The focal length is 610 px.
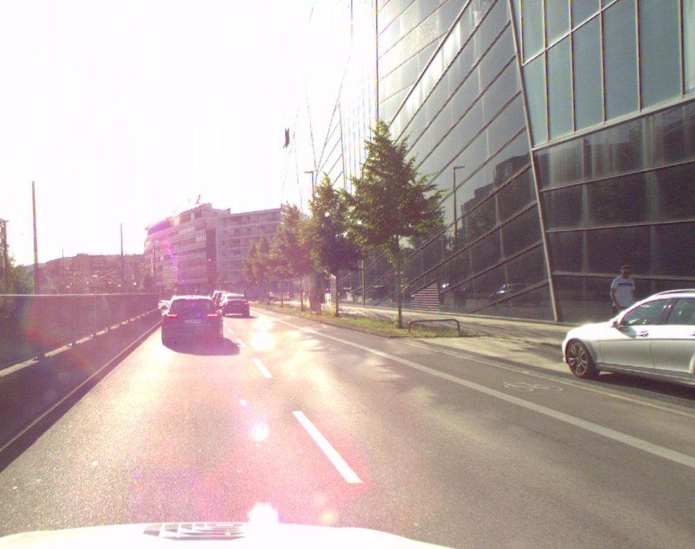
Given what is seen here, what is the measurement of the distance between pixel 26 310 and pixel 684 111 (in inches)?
614

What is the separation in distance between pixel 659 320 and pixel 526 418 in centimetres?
346

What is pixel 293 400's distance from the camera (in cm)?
799

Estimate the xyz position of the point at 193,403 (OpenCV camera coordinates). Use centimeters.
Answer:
(-200, 166, 757)

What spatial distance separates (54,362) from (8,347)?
185cm

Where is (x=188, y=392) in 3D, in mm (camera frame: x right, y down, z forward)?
(-2274, 1667, 8280)

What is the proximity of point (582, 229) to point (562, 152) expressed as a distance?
259 cm

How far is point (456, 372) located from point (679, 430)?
4.21m

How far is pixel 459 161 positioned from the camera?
28757 mm

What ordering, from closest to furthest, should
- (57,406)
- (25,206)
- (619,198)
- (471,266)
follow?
1. (57,406)
2. (619,198)
3. (471,266)
4. (25,206)

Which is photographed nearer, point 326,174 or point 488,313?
point 488,313

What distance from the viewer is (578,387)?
997 centimetres

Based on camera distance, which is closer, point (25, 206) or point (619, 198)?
point (619, 198)

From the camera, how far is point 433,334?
18781 millimetres

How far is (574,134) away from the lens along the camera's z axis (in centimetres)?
2106

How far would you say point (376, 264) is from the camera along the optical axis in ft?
177

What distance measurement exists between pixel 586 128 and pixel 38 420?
18.4 metres

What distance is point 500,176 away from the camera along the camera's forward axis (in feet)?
82.8

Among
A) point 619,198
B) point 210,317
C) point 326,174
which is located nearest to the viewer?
point 210,317

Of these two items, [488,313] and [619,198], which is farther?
[488,313]

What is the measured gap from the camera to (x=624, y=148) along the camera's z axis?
1885 centimetres

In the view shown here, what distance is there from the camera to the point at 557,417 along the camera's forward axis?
25.1 ft

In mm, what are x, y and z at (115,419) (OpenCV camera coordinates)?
(-2588, 1615, 6326)
